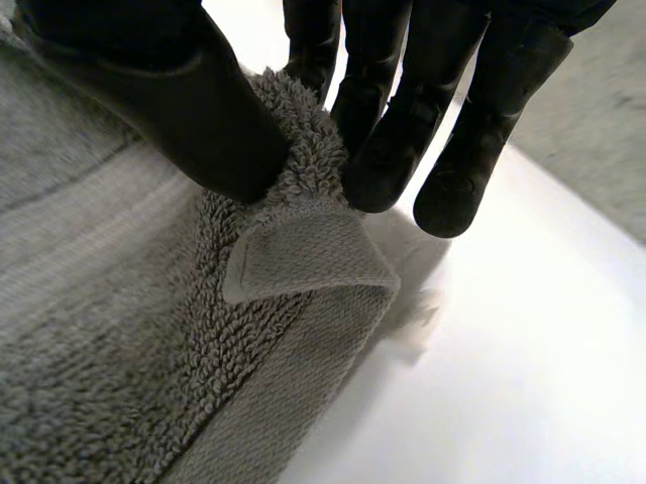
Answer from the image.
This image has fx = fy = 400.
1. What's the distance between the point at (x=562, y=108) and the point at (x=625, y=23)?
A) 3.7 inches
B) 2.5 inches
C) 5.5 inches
A)
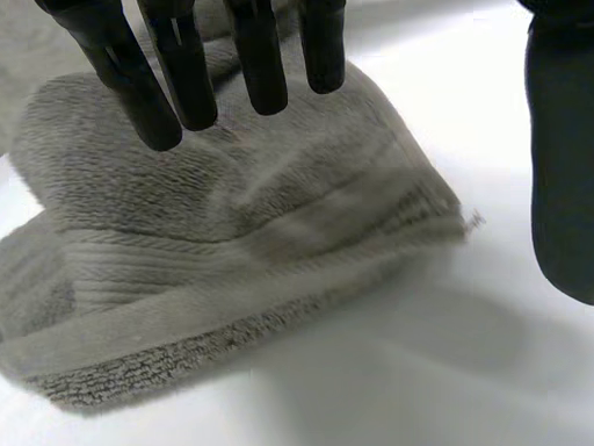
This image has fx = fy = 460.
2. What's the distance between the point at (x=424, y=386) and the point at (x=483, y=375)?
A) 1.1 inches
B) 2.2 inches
A)
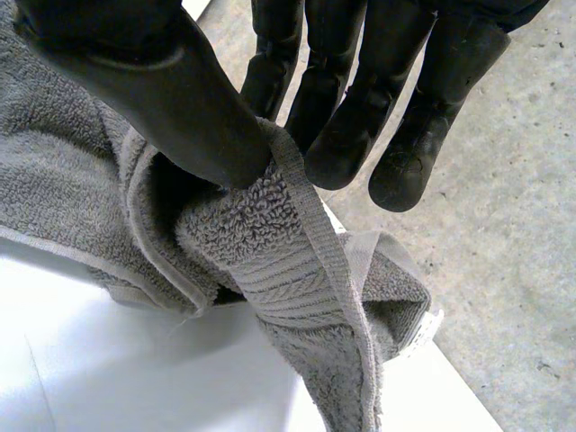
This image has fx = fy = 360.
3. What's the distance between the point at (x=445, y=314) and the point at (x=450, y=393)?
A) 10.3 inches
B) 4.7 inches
B)
